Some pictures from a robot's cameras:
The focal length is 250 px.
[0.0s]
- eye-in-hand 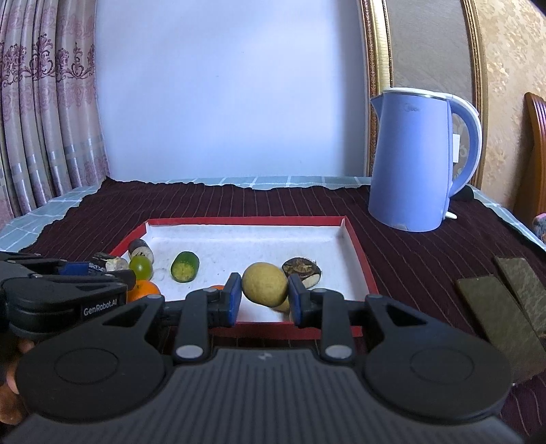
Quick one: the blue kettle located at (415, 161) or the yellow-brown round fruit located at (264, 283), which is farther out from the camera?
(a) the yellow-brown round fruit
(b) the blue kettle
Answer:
(b)
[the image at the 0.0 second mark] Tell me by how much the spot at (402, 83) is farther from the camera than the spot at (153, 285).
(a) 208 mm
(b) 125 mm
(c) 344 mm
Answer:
(c)
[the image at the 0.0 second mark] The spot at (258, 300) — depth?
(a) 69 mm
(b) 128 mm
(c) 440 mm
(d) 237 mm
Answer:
(b)
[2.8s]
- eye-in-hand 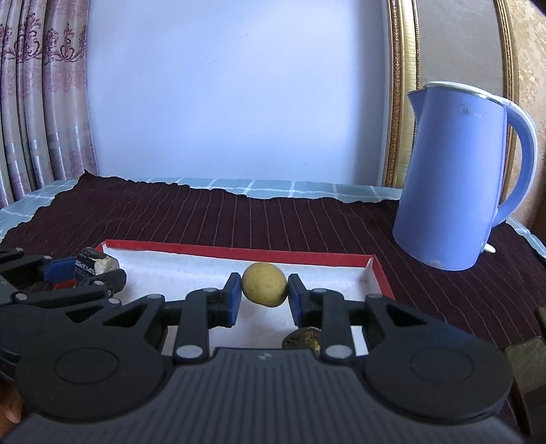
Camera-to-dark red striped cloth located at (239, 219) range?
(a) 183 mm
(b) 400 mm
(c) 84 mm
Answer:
(b)
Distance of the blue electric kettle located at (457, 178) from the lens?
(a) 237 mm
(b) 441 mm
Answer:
(a)
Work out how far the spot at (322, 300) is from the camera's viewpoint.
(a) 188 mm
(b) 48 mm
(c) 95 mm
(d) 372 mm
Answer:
(c)
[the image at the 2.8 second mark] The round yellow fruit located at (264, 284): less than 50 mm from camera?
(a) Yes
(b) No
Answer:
(b)
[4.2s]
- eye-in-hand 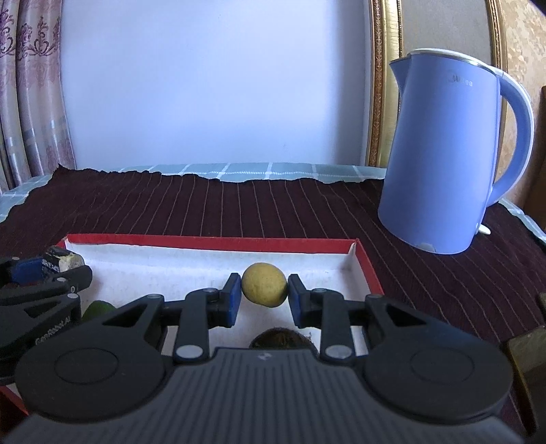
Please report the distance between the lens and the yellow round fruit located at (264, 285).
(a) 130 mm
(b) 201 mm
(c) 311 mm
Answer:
(a)
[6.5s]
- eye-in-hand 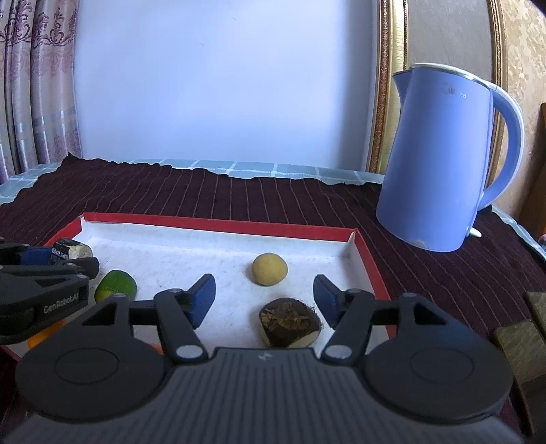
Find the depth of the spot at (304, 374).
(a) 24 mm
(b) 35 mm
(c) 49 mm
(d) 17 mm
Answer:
(c)
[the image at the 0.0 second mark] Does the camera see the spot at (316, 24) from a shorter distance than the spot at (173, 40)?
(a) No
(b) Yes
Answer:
(b)
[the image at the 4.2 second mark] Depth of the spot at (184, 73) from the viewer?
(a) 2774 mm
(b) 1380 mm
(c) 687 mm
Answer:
(c)
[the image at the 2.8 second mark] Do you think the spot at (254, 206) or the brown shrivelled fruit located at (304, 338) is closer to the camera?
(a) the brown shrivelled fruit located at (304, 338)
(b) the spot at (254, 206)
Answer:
(a)
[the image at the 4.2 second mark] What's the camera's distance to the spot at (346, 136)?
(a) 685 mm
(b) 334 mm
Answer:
(a)
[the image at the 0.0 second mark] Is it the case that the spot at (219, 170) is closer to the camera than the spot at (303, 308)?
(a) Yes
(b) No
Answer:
(b)
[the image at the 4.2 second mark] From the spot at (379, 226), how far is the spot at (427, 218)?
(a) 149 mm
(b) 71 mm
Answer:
(b)
